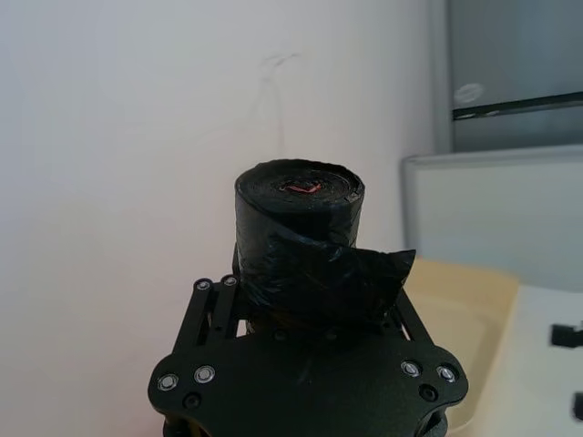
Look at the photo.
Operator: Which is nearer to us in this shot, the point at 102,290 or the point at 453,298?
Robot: The point at 102,290 is closer to the camera.
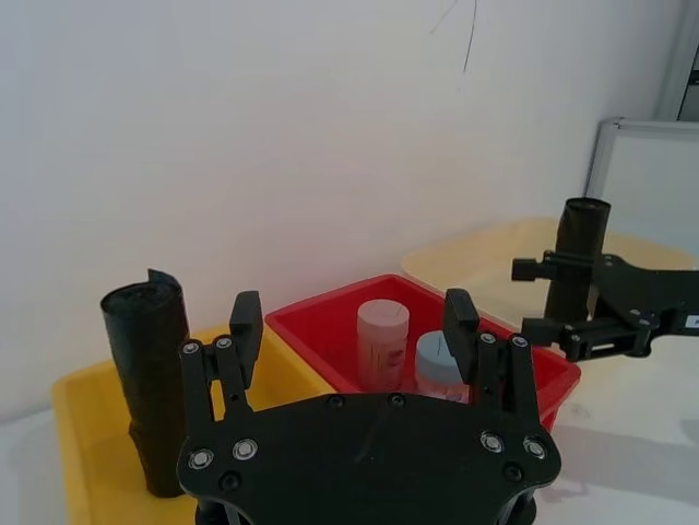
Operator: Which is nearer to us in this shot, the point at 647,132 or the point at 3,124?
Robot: The point at 3,124 is closer to the camera.
